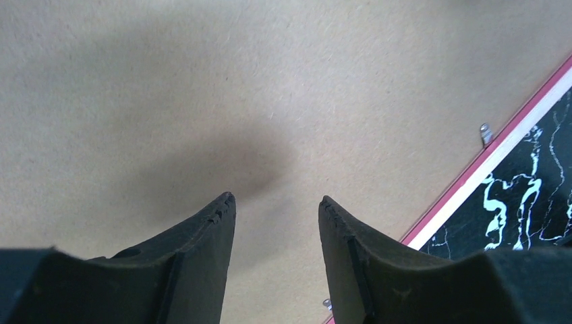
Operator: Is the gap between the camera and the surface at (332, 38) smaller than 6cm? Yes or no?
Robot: no
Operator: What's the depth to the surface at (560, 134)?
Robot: 25.1cm
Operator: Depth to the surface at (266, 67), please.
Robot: 14.8cm
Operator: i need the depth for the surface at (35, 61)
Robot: 12.1cm
